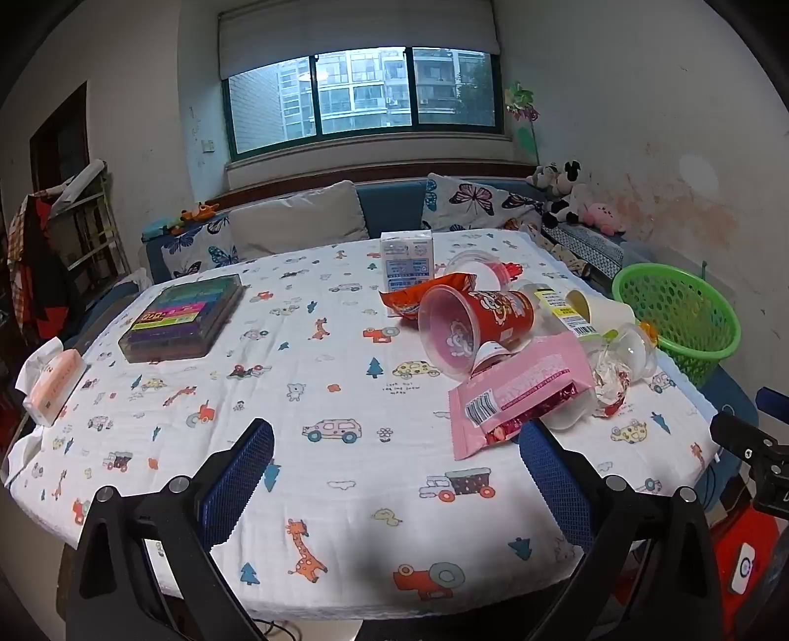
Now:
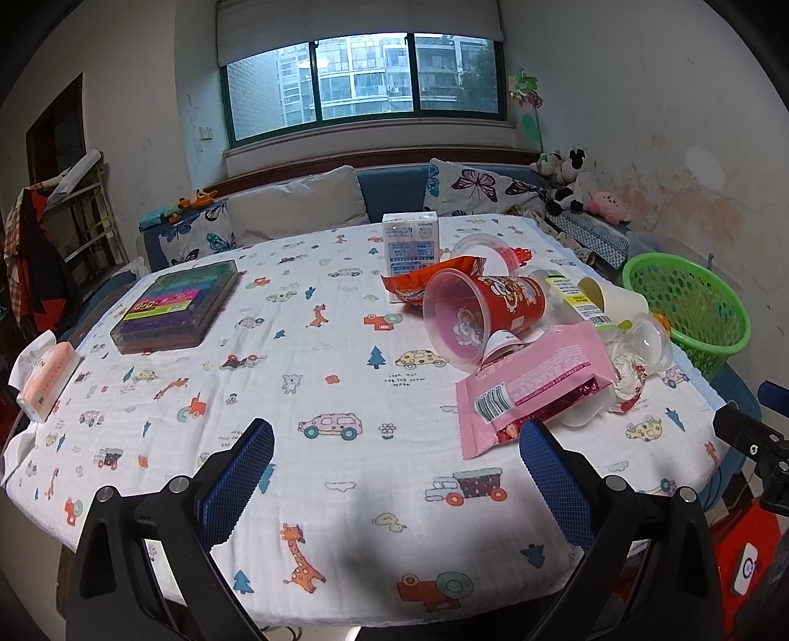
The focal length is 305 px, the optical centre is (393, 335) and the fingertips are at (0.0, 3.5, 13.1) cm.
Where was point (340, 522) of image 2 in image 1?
[340, 518]
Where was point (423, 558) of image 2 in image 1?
[417, 550]
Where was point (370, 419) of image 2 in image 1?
[369, 424]
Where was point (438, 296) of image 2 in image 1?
[432, 310]
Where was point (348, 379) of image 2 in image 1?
[348, 387]
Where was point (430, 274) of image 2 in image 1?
[424, 291]
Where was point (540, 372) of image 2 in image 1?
[524, 379]
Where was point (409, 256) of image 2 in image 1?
[405, 272]
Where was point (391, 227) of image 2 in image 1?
[388, 245]
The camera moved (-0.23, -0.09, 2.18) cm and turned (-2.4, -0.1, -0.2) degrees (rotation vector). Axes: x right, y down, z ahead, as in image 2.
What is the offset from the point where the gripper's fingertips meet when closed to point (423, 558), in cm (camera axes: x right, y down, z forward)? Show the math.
Same point in image 1: (417, 550)
Lens distortion: too large to triangulate
Depth by eye ≈ 15.1 cm
Right of the camera ≈ 1.9 cm
Down from the camera ≈ 13.8 cm
Offset = (right, down, depth) − fingertips = (1.9, 13.8, 15.1) − (0.0, 3.5, 13.1) = (1.9, 10.3, 2.0) cm
Is that point where the fingertips would close? no
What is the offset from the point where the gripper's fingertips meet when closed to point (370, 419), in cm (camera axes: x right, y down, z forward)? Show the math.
Same point in image 1: (369, 424)
Lens distortion: small
Corrected for the turn = (369, 424) rotated by (2.4, 0.1, 0.2) degrees = (370, 410)
Shift in y = 410 − 419 = -9 px, too small to triangulate
Depth by eye ≈ 24.5 cm
Right of the camera ≈ -1.9 cm
Down from the camera ≈ 6.9 cm
Offset = (right, down, depth) − fingertips = (-1.9, 6.9, 24.5) − (0.0, 3.5, 13.1) = (-1.9, 3.4, 11.4) cm
Is that point where the fingertips would close? no
